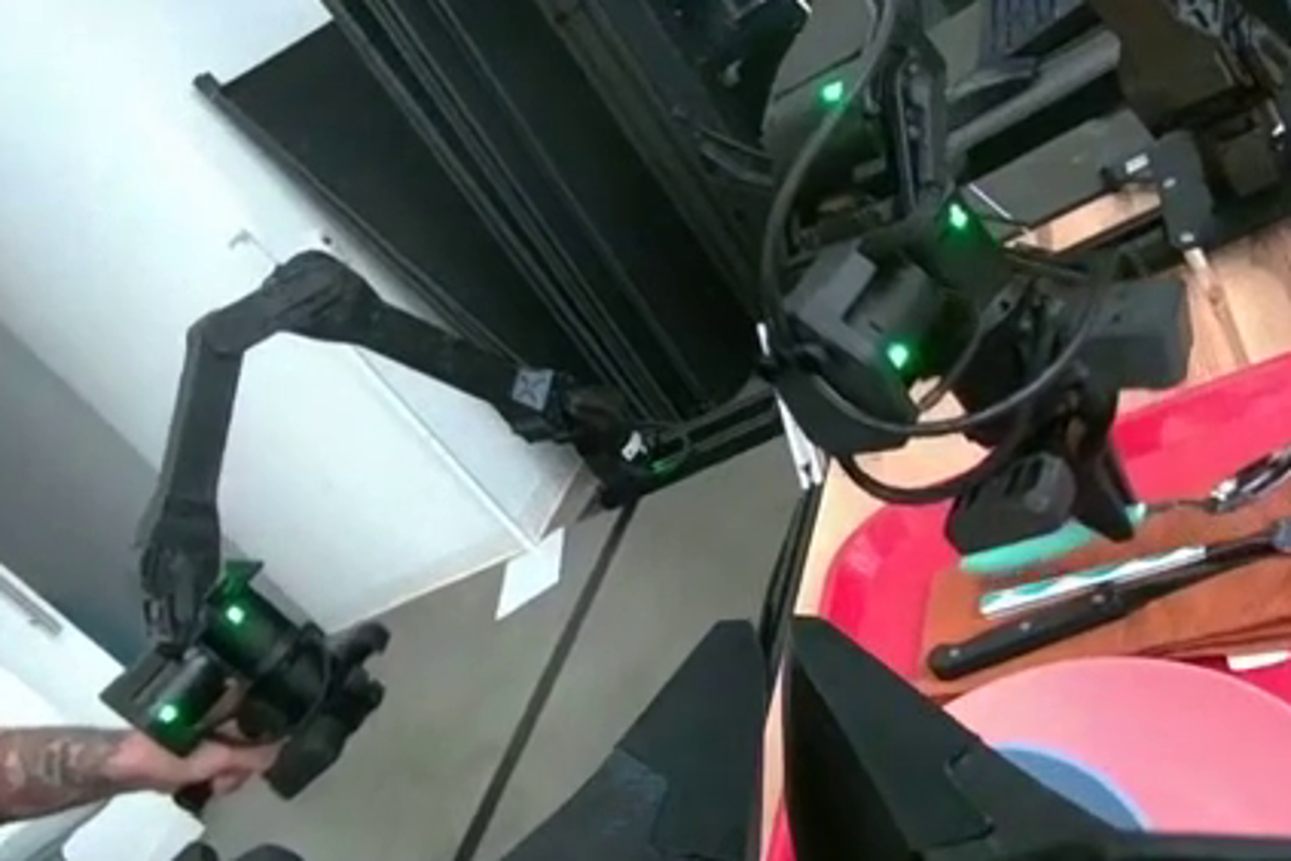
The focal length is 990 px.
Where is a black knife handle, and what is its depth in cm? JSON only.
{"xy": [1081, 612], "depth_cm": 49.5}
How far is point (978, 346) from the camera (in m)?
0.443
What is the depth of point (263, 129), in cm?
283.2
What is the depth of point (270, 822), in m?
2.923
